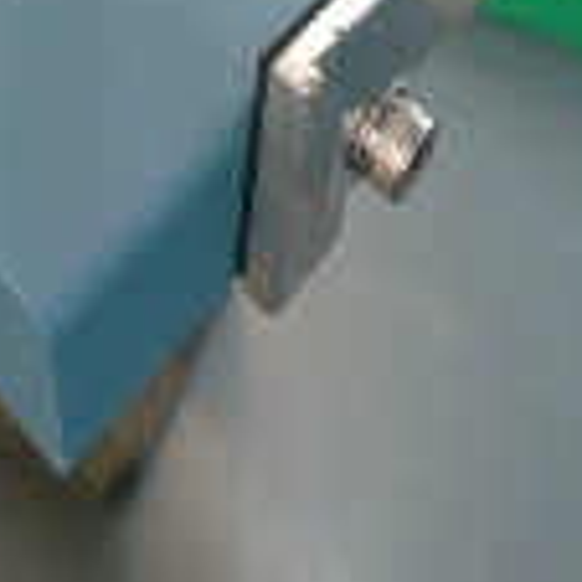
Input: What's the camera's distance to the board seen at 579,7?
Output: Roughly 16.3 in
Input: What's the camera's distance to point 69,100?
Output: Roughly 4.4 in
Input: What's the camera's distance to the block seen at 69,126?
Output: Roughly 4.3 in
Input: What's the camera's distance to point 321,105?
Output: Roughly 4.4 in
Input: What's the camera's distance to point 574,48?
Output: Roughly 16.8 in
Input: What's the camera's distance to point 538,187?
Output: Roughly 14.9 in
